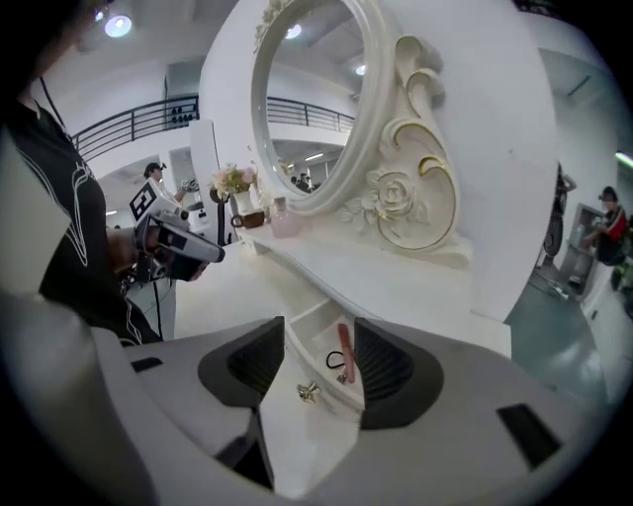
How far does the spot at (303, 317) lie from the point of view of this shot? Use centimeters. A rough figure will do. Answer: The spot at (303, 317) sits about 18 cm away.
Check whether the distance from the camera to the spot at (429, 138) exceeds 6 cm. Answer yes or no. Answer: Yes.
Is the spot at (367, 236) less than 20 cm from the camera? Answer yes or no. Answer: No.
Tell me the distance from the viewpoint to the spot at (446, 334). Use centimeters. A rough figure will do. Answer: 10 cm from the camera.
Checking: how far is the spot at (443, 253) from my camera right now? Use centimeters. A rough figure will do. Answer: About 17 cm.
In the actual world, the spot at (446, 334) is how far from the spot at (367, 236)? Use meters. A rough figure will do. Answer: About 0.20 m.
